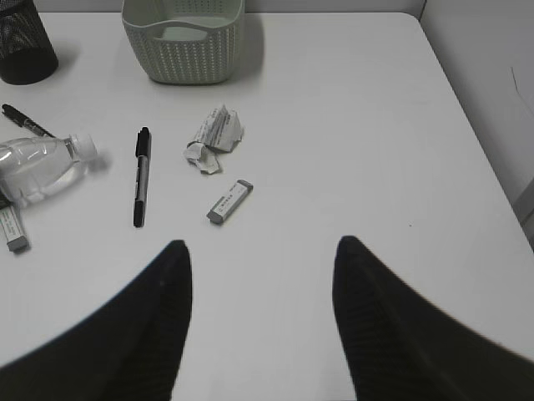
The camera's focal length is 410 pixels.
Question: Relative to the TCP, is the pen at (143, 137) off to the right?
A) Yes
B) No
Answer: B)

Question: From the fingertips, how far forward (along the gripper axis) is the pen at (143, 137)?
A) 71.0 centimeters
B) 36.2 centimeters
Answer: B)

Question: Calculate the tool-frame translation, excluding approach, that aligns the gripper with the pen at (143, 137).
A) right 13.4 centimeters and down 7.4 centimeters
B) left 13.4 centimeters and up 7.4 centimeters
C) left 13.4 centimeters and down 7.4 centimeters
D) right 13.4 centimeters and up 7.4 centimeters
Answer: C)

